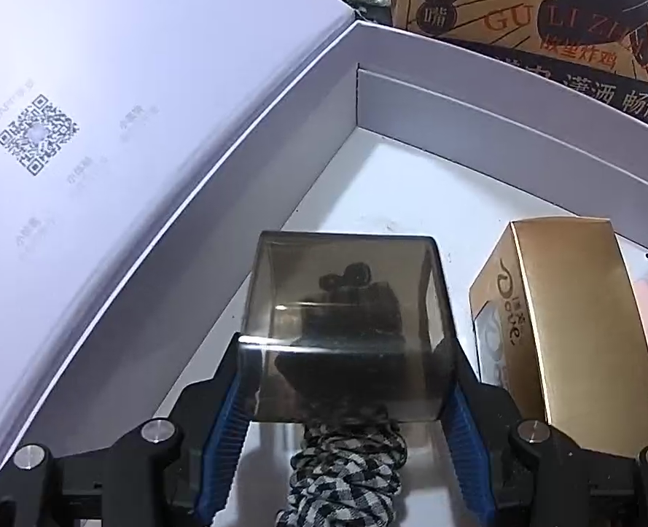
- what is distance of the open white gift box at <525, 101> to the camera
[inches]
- about 5.5in
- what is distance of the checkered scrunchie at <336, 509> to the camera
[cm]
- about 9.8cm
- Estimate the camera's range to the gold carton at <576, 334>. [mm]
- about 97mm
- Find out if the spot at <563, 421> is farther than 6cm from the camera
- yep
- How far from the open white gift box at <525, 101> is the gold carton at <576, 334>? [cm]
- about 8.7cm
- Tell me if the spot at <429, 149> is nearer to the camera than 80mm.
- nope
